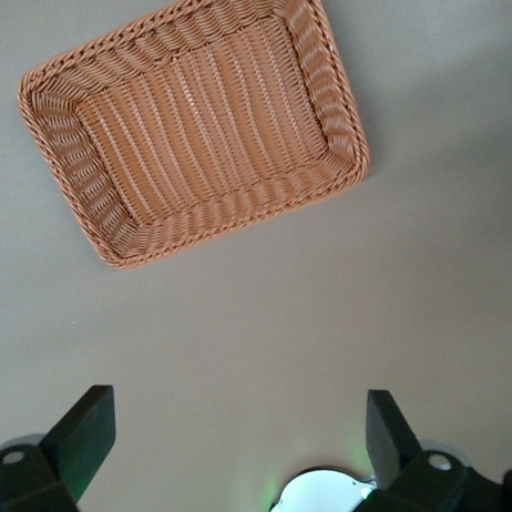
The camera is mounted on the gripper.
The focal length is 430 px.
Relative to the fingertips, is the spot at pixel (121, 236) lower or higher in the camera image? higher
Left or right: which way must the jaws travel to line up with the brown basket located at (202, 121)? left
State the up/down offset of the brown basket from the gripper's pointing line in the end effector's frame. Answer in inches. 7.4 up
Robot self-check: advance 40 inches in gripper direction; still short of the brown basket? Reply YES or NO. NO
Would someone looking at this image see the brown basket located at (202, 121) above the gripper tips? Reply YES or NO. YES
